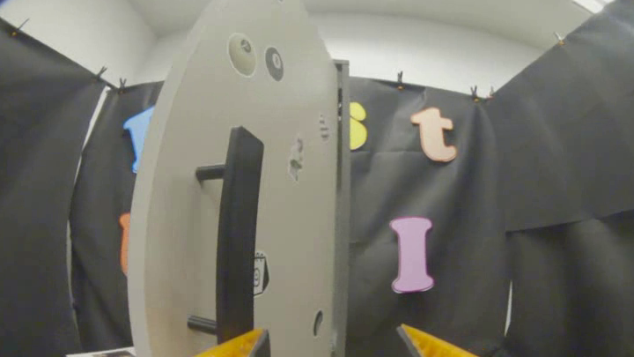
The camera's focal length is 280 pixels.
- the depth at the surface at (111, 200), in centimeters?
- 89.6 cm
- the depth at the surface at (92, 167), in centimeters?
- 91.8 cm
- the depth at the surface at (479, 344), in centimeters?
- 78.2 cm
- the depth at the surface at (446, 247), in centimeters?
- 94.0 cm
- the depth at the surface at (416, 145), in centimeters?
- 106.9 cm
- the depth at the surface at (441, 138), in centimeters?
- 107.5 cm
